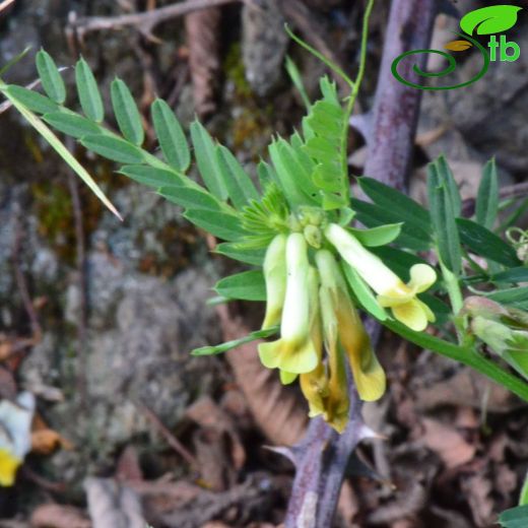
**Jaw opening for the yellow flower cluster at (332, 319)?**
Around 2.5 centimeters, I'd say.

